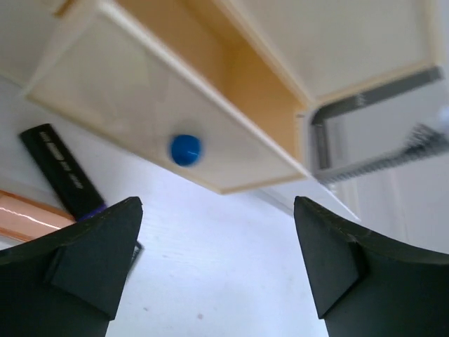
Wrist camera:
Operator: Tell me how far the end effector's fingertips are from the drawer seen at (145,73). Tell me briefly.
Robot: 2.9in in a straight line.
